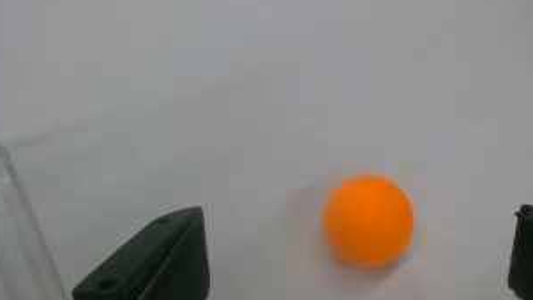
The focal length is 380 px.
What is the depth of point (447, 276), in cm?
18.3
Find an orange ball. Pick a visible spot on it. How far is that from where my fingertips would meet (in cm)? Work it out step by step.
Where the fingertips would meet: at (354, 228), depth ≈ 11.4 cm
Orange ball: at (369, 216), depth ≈ 15.4 cm
Forward = object depth − fingertip depth = 15.4 − 11.4 = 4.0 cm
Right of the fingertips ≈ 1.0 cm
Down from the fingertips ≈ -0.2 cm
Total distance = √(forward² + right² + down²) = √(4.0² + 1.0² + (-0.2)²) = 4.1 cm
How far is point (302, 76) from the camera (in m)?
0.23
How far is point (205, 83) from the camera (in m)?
0.21
